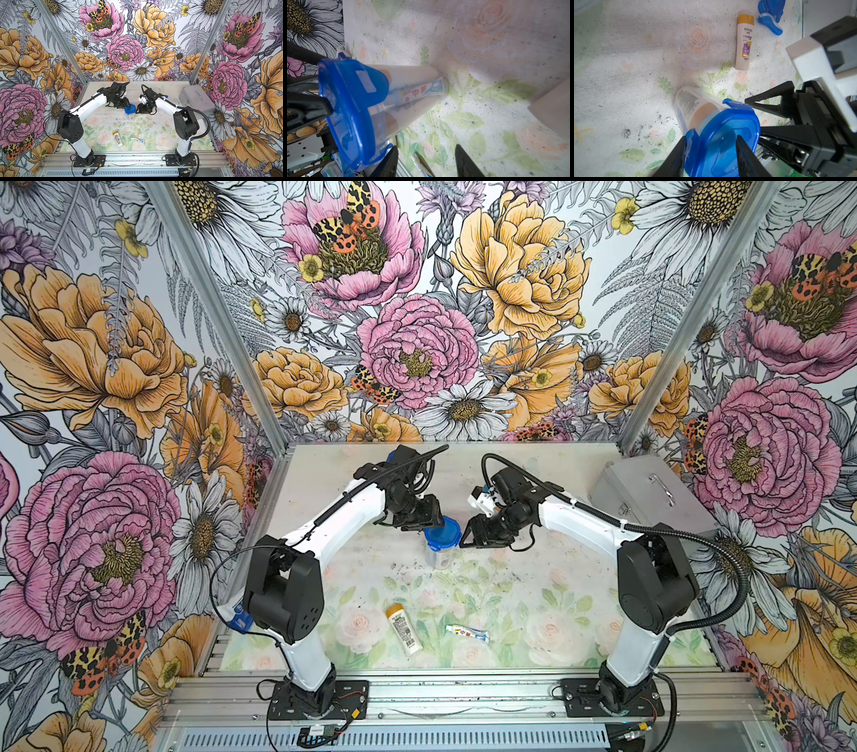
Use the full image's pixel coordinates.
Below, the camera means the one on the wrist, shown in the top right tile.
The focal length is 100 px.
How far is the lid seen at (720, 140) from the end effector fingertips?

1.0 centimeters

